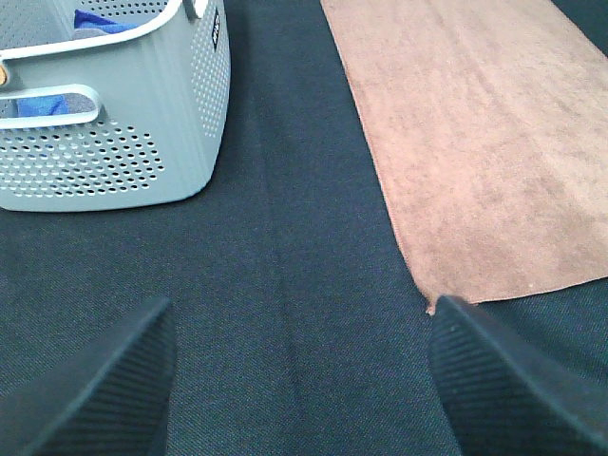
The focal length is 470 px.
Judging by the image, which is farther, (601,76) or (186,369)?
(601,76)

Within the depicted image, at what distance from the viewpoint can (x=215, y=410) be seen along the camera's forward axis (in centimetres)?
34.4

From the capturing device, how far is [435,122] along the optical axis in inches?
21.20

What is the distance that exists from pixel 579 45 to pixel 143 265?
605 millimetres

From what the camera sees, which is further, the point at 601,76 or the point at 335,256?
the point at 601,76

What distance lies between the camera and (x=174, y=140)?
0.418 meters

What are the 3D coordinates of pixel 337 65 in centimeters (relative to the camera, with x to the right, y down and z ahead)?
(4.7, -18.9, 62.4)

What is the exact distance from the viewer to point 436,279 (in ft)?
1.328

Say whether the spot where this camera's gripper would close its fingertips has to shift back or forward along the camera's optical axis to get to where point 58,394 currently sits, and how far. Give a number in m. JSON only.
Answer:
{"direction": "back", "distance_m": 0.046}

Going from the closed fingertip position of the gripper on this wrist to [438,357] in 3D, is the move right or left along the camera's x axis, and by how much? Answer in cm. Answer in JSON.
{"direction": "right", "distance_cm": 3.3}

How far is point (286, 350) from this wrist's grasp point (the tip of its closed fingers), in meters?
0.263

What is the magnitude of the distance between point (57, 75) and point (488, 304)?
1.248 ft

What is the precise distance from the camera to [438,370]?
116mm

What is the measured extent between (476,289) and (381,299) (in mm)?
81

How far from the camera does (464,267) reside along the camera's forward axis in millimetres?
412

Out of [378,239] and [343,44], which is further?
[343,44]

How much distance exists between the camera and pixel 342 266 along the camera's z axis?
0.418m

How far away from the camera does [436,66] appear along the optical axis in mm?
611

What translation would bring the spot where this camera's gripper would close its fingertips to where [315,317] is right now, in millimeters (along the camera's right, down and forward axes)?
(11, 60, 267)

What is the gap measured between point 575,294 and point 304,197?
0.826 ft

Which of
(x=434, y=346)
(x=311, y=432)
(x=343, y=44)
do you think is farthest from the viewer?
(x=343, y=44)

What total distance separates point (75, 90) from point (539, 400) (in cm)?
37.3

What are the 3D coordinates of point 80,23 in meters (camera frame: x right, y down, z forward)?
(-0.305, -0.253, 0.651)

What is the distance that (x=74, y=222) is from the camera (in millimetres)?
468

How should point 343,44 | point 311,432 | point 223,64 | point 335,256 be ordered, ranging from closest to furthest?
1. point 311,432
2. point 335,256
3. point 223,64
4. point 343,44

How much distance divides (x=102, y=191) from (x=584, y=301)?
436 mm

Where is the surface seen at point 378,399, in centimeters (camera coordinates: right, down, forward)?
(5.5, 14.0, 34.3)
